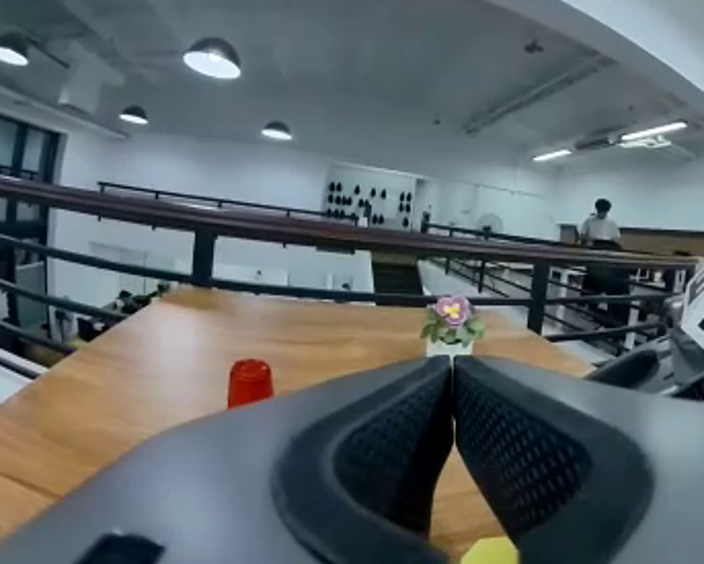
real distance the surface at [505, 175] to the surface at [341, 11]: 3.9 meters
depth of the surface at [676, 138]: 2.7 meters
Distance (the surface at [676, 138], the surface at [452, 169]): 4.0 meters
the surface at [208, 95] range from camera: 5.0 meters
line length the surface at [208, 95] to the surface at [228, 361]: 6.0 meters
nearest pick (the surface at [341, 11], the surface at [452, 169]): The surface at [341, 11]
